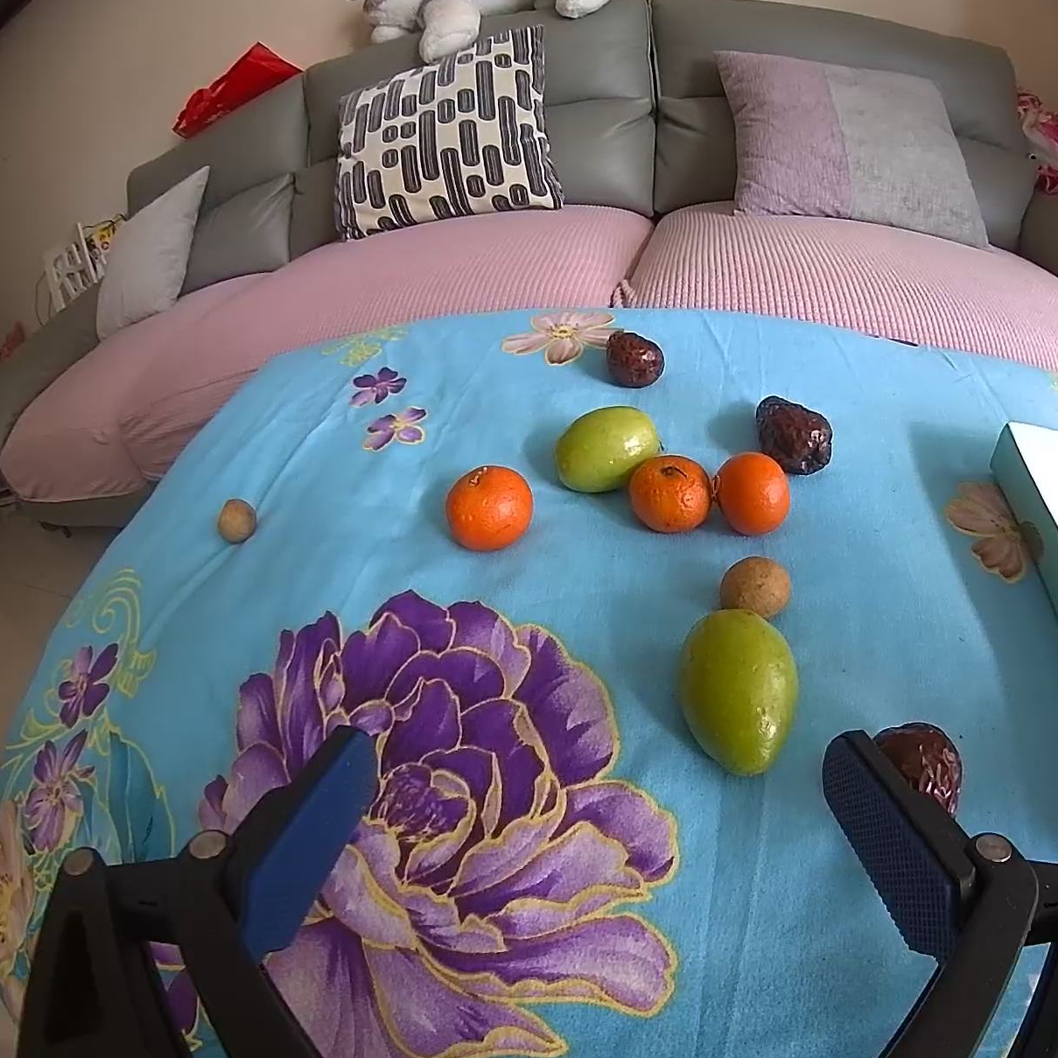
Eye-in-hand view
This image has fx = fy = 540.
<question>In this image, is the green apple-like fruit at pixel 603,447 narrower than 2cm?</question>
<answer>no</answer>
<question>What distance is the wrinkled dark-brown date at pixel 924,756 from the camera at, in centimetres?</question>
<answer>about 13.3cm</answer>
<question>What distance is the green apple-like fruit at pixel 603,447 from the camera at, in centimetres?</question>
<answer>about 23.8cm</answer>
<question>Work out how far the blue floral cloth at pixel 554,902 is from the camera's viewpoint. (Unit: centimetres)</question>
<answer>about 13.8cm</answer>
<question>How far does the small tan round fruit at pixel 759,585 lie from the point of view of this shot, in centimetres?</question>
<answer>about 18.5cm</answer>
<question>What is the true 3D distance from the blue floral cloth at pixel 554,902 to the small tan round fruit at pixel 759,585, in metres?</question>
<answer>about 0.126m</answer>
